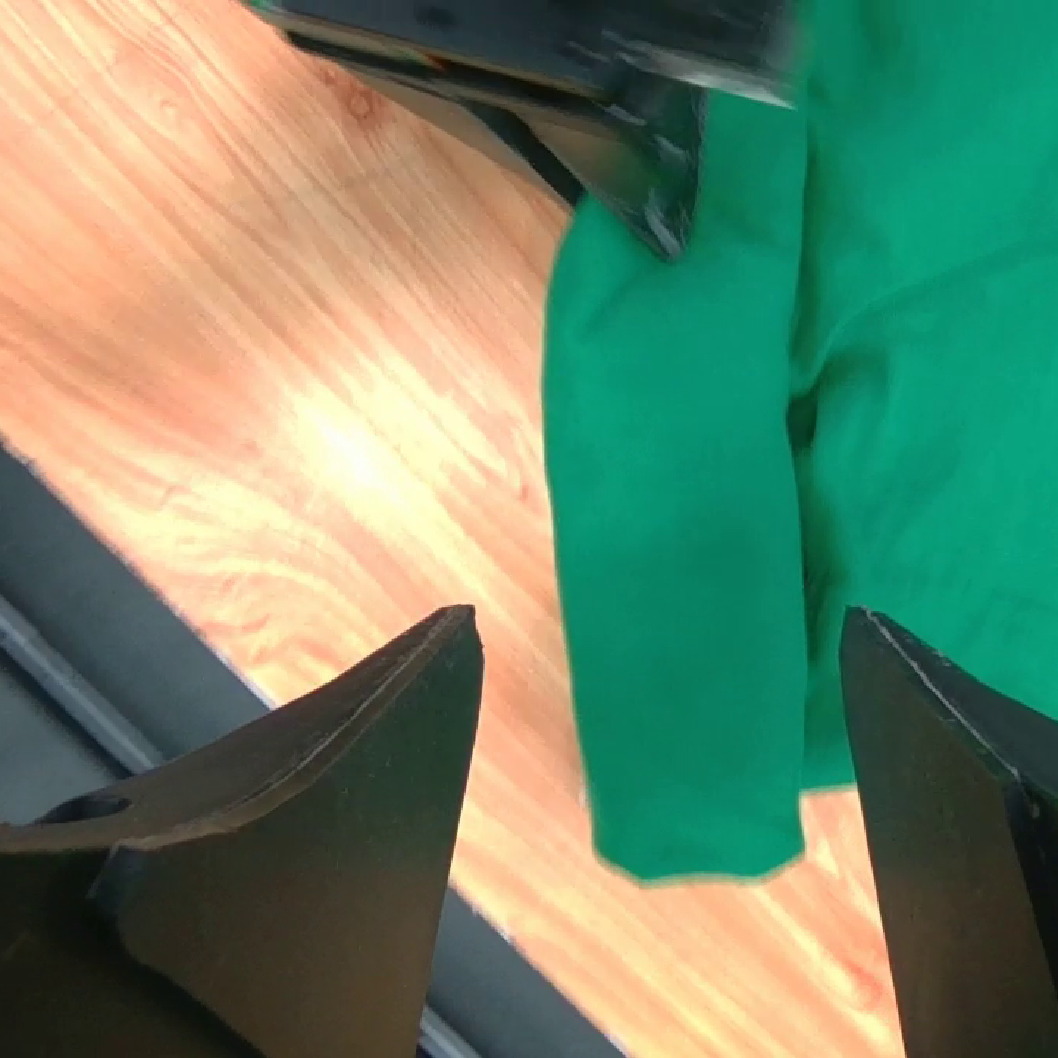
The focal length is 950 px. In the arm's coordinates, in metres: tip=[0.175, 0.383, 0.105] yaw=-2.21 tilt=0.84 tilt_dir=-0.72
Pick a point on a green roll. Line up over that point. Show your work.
Green roll: at (684, 639)
Where the gripper would land: (634, 579)
Error right in the image ≈ 0.012 m
Error up in the image ≈ -0.016 m
Image right, in the arm's axes = (cos(yaw), sin(yaw)) = (cos(-2.21), sin(-2.21)) = (-0.597, -0.803)
Image up, in the arm's axes = (-sin(yaw), cos(yaw)) = (0.803, -0.597)
Move = error right × image right + error up × image up = 0.012 × (-0.597, -0.803) + (-0.016) × (0.803, -0.597) = (-0.020, 0.000) m
New position = tip + move = (0.175, 0.383) + (-0.020, 0.000) = (0.155, 0.383) m
Distance to move = √((-0.020)² + 0.000²) = 0.02000 m
Lined up to begin with (within 0.02 m)? 0.02000 ≥ 0.02, so no
